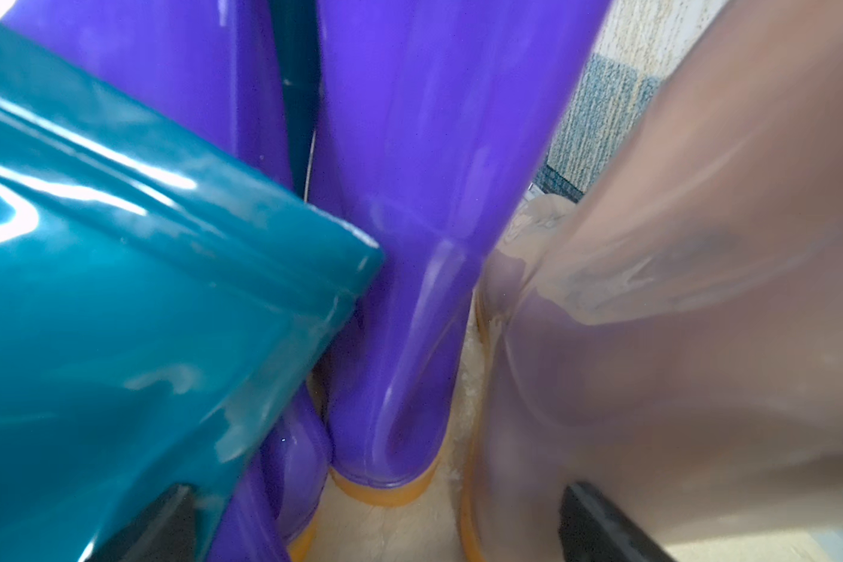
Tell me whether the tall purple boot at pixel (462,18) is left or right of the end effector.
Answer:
Right.
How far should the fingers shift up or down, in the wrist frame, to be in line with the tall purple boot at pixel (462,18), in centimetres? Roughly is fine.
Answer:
9 cm up.
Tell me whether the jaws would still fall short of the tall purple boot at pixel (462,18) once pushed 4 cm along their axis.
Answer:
No.
